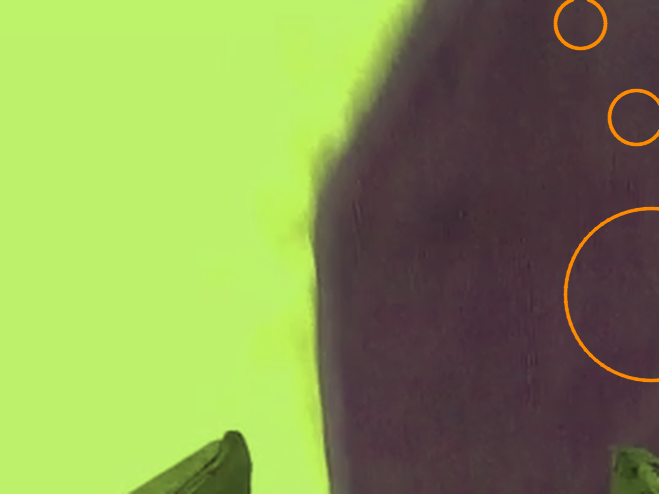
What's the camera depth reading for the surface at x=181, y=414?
26.2 centimetres.
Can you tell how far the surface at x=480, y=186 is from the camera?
25.3 centimetres.
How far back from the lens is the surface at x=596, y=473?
27.6 centimetres.
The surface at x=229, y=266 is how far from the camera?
25.3 centimetres.
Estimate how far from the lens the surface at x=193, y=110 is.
24.4 centimetres.
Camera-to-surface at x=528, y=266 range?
25.9 centimetres.
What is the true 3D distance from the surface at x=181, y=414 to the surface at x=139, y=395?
1.2 centimetres.
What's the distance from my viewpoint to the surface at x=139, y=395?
25.9 centimetres.
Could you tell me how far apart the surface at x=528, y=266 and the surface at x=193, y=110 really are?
9.6 centimetres.
